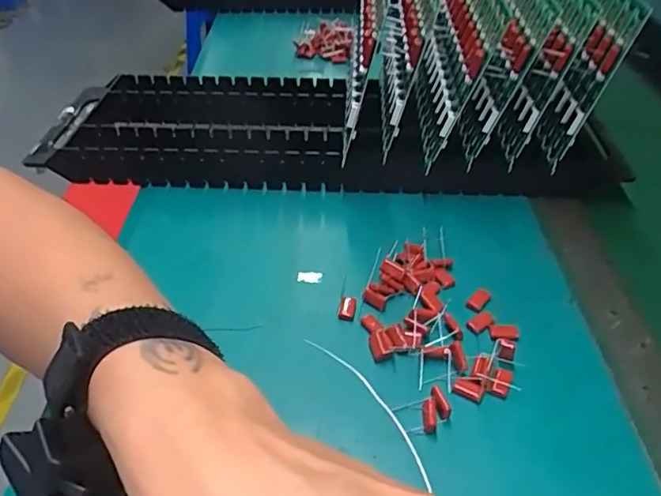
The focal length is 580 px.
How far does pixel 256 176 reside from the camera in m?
0.447

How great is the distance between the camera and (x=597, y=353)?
329mm

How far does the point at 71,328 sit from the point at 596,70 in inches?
14.28

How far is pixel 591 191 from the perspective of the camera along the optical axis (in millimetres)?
439

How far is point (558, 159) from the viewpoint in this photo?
1.391ft

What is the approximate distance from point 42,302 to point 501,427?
22.4 cm

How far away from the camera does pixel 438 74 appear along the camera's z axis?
45.7 centimetres

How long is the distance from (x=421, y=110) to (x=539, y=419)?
274mm

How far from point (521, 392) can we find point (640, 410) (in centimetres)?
6.2

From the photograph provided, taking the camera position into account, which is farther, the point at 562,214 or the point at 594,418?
the point at 562,214

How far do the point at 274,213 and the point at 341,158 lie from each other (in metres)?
0.066

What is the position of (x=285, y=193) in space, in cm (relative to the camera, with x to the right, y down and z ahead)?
(-3.5, -4.2, 45.1)

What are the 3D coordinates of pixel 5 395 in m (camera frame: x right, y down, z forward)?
(-0.636, 0.288, 1.130)

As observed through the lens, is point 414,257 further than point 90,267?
Yes

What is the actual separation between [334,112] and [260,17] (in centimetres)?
33.2

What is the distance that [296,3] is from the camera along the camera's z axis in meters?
0.745

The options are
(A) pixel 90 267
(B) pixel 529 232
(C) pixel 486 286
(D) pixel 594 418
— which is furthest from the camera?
(B) pixel 529 232

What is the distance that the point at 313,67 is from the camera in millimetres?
628

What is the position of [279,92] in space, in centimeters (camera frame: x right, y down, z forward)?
(-4.5, -13.7, 50.8)

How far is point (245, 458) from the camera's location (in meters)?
0.176

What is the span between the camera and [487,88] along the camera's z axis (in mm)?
414

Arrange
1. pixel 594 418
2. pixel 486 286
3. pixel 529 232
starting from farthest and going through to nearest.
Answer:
pixel 529 232, pixel 486 286, pixel 594 418

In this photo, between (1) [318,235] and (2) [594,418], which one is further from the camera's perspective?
(1) [318,235]
